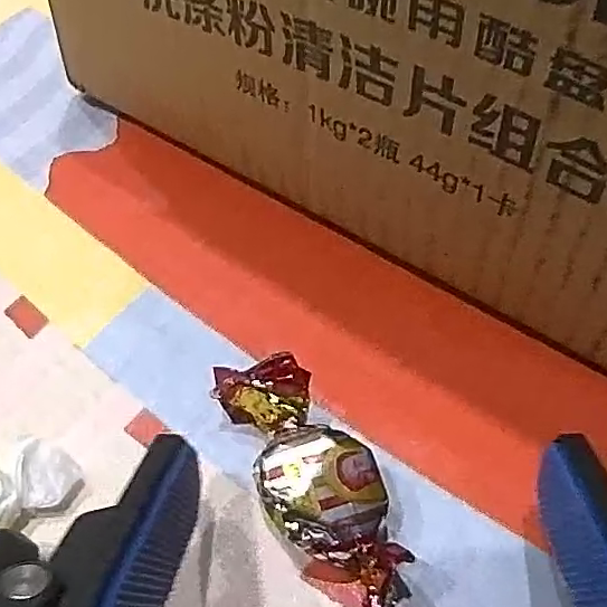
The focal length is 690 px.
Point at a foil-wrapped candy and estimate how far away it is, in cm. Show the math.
Location: (318, 482)
Endpoints: (270, 523), (381, 475)
Size in pixels = √((381 − 270)² + (523 − 475)²) = 121 px
Real size ≈ 2.3 cm
Distance = focal length × real size ÷ size in pixels = 690 × 2.3 ÷ 121 = 13.1 cm
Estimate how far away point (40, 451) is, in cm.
13.5
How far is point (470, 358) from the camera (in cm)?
15.9
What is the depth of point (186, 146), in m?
0.200
